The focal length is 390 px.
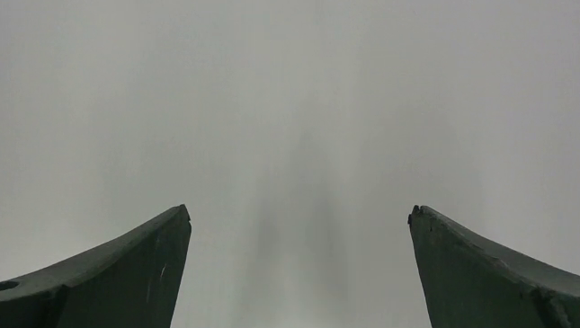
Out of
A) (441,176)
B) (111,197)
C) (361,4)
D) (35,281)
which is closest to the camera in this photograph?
(35,281)

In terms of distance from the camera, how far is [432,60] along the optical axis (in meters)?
0.313

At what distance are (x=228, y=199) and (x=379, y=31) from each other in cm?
18.1

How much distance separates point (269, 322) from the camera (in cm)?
23.9

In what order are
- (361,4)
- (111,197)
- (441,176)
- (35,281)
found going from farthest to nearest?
(361,4) > (441,176) > (111,197) > (35,281)

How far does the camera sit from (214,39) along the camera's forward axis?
11.28 inches

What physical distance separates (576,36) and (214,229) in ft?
1.190

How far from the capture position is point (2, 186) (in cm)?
23.8

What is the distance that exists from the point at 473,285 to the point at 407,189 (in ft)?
0.621

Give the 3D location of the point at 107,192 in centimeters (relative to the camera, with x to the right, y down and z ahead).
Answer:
(-11.4, 1.8, 24.6)

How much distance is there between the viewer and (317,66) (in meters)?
0.294

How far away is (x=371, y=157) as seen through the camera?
0.281 m

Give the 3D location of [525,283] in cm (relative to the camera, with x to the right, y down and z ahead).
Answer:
(4.6, 2.3, 7.4)

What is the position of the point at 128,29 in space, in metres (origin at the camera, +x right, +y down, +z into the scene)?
(-0.114, -0.095, 0.278)

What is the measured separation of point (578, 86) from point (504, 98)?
0.262ft

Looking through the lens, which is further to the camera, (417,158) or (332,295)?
(417,158)

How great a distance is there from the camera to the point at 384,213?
0.271 meters

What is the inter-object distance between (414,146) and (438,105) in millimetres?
42

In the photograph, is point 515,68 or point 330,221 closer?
point 330,221

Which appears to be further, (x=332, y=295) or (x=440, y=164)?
(x=440, y=164)

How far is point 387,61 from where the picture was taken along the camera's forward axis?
305 millimetres

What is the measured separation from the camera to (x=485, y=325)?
88 millimetres

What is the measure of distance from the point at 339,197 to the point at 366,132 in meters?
0.054
